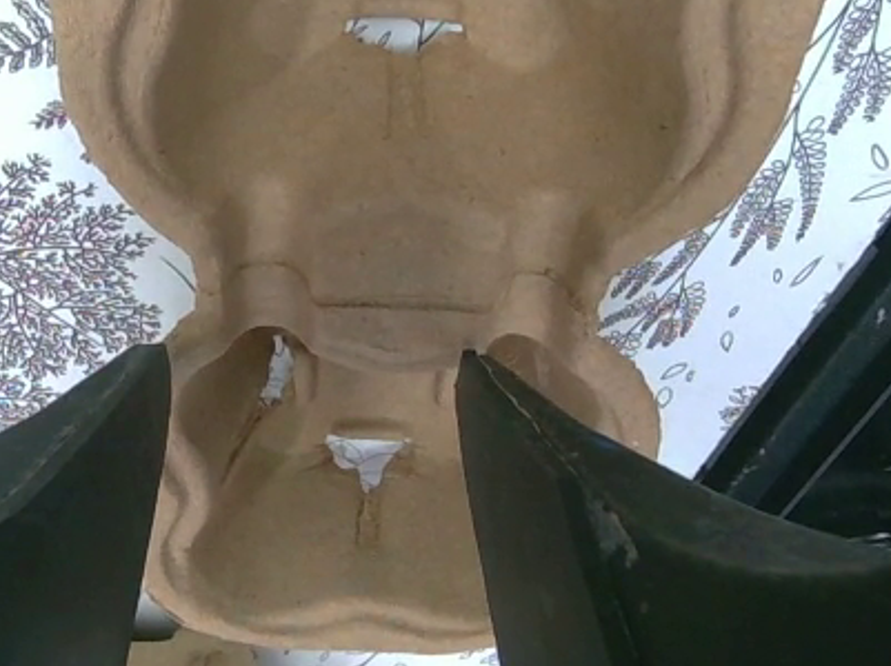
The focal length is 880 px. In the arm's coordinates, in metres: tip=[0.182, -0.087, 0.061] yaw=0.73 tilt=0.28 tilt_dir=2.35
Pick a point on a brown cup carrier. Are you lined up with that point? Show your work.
Brown cup carrier: at (378, 207)
Where the gripper would land: (313, 353)
Offset right in the image ~ 0.010 m
Offset up in the image ~ 0.028 m
Image right, in the arm's axes = (cos(yaw), sin(yaw)) = (cos(0.73), sin(0.73)) = (0.745, 0.667)
Image up, in the arm's axes = (-sin(yaw), cos(yaw)) = (-0.667, 0.745)
Move = offset right * image right + offset up * image up = 0.010 * (0.745, 0.667) + 0.028 * (-0.667, 0.745) = (-0.011, 0.028) m
Goal = tip + move = (0.182, -0.087) + (-0.011, 0.028) = (0.171, -0.059) m
Length of the move = sqrt((-0.011)**2 + 0.028**2) = 0.030 m
Lined up (within 0.02 m)? 0.030 >= 0.02, so no
